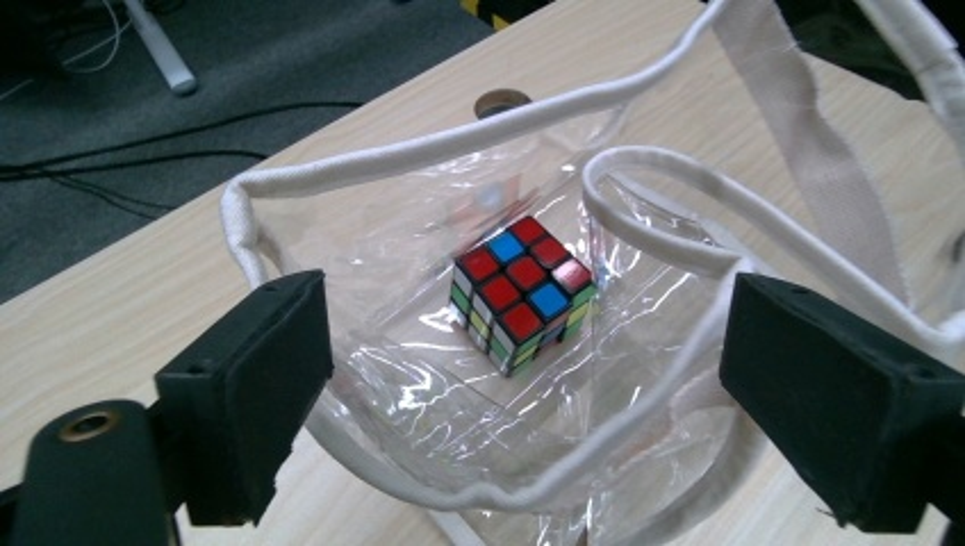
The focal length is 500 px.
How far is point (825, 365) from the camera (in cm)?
7.2
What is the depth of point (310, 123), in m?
1.367
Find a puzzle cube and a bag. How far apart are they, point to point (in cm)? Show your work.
Puzzle cube: pixel (524, 290), depth ≈ 26.7 cm
Bag: pixel (524, 437), depth ≈ 26.7 cm
Difference across the image ≈ 8.0 cm
Depth difference = 26.7 - 26.7 = 0.0 cm
Total distance = √(difference across the image² + depth difference²) = √(8.0² + 0.0²) = 8.0 cm
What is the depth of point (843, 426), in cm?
6.9
